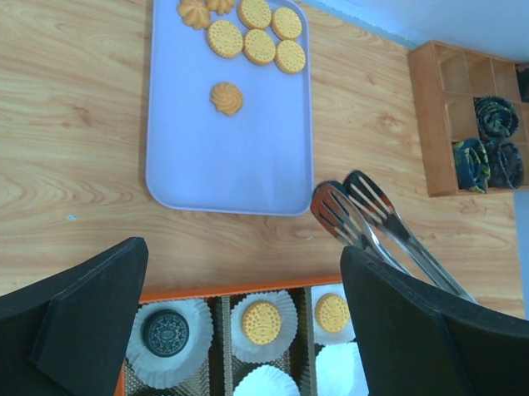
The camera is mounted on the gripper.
To reach the golden cookie at (261, 322) in this image, which way should the lavender tray at (229, 162) go vertically?

Down

Would the fingertips stop short of being level with the lavender tray at (229, 162) if the gripper moved 10 centimetres the way it points? True or false?

True

Should the gripper move right or left so that it ends up closer to the lavender tray at (229, 162)?

Left

Does the gripper lie to the right of the golden cookie at (261, 322) in the frame? True or false?

False

Moving forward 15 centimetres, would the gripper's fingertips stop short of the golden cookie at (261, 322)? True or false?

False

